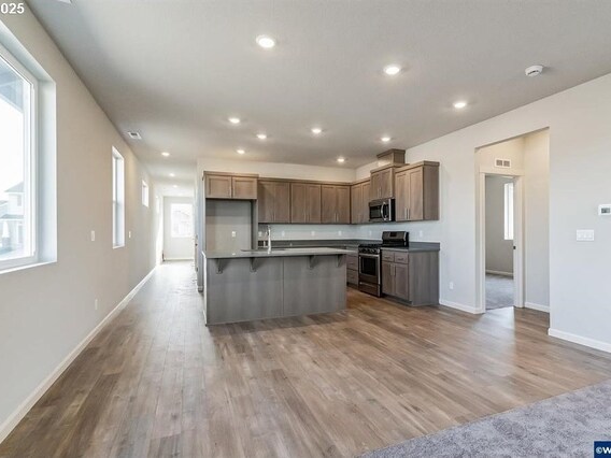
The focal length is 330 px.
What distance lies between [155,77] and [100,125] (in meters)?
1.41

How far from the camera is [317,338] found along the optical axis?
3776 mm

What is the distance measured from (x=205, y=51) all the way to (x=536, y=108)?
3.80 m

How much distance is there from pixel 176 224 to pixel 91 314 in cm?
1088

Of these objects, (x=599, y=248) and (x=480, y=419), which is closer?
(x=480, y=419)

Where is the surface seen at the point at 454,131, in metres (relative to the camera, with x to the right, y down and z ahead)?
(2.37, -1.55, 5.13)

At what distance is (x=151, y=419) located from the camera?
2173 millimetres

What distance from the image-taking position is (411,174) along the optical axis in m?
5.67

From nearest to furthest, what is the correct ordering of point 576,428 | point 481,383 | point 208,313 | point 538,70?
point 576,428, point 481,383, point 538,70, point 208,313

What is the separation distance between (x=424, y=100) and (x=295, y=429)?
368 centimetres

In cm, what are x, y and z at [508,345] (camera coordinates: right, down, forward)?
(218, 125, 345)

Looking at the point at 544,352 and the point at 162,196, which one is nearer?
the point at 544,352

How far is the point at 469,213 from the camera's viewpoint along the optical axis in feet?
16.0

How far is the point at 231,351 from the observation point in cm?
340

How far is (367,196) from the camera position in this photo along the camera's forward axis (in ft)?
23.1

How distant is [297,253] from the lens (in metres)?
4.61

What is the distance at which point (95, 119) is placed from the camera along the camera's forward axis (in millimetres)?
4051

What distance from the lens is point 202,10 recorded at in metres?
2.35

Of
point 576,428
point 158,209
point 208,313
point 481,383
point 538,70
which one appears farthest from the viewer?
point 158,209

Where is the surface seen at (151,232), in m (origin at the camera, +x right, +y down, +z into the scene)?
(-4.52, 0.11, 9.86)

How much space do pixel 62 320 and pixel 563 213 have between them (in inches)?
205

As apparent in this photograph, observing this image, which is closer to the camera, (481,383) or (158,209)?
(481,383)

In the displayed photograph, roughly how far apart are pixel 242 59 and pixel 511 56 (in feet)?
7.94
